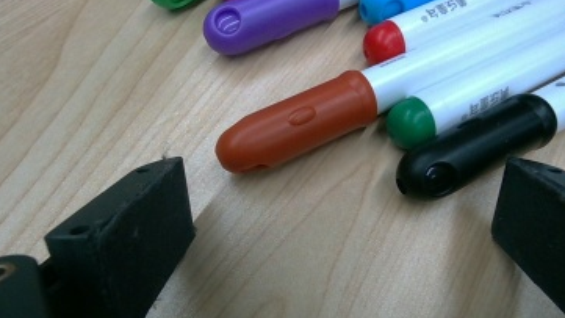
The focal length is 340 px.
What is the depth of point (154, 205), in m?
0.071
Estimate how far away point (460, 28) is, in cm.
11.0
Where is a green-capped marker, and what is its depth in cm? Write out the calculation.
Location: (410, 122)
Edges: (388, 134), (429, 112)
Span in pixels = √((429 − 388)² + (134 − 112)²) = 47 px
Actual span ≈ 1.3 cm
Distance = focal length × actual span ÷ span in pixels = 340 × 1.3 ÷ 47 = 9.4 cm
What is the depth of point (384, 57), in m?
0.109
